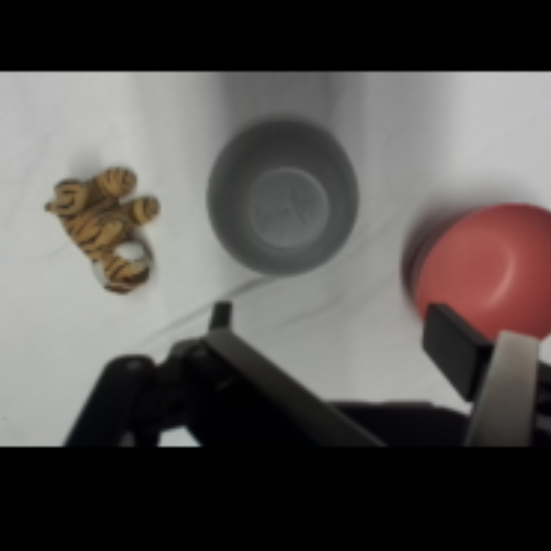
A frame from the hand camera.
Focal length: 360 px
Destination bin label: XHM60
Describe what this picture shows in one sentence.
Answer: A gripper reaches over a pale surface holding a striped plush toy and two bowls, one grey and one red.
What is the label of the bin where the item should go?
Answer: The item should go in the bin labelled XHM60.
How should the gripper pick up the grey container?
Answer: Pinch it gently by the rim.
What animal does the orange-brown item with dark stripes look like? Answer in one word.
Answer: Tiger
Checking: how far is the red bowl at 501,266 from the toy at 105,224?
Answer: 46.4 cm
